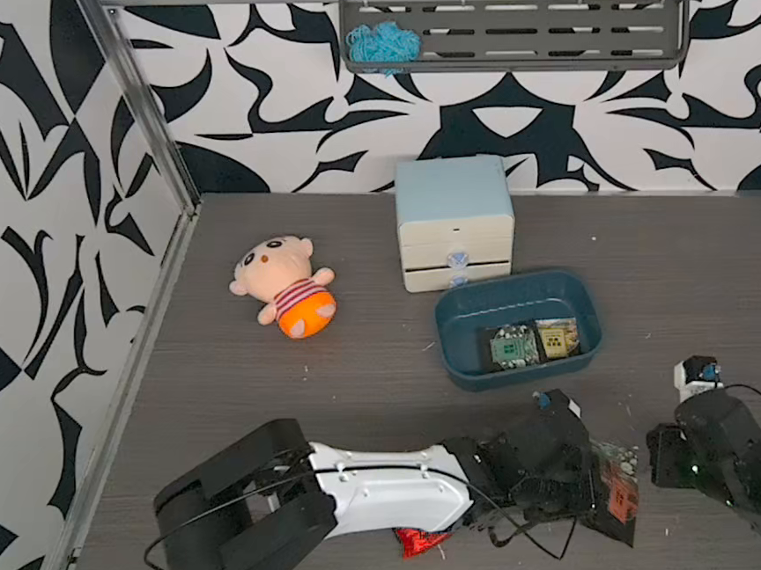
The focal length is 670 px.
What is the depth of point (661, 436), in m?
0.738
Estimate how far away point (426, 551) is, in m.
0.830
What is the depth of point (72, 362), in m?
0.937
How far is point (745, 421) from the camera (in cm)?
62.8
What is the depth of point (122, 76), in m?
1.029
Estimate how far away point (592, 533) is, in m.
0.849
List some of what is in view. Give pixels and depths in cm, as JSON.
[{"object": "blue scrunchie bundle", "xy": [388, 40], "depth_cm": 92.5}, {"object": "pink plush doll", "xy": [280, 273], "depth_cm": 102.0}, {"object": "white blue drawer cabinet", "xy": [456, 215], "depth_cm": 98.6}, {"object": "teal plastic storage box", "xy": [531, 323], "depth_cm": 104.2}]
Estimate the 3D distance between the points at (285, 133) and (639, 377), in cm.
71.8
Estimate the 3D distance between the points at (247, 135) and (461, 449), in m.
0.759
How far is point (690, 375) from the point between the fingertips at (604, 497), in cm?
19.7
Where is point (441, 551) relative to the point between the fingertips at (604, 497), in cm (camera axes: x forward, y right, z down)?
0.6, -20.3, 7.0
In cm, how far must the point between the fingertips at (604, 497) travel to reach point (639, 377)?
22.3
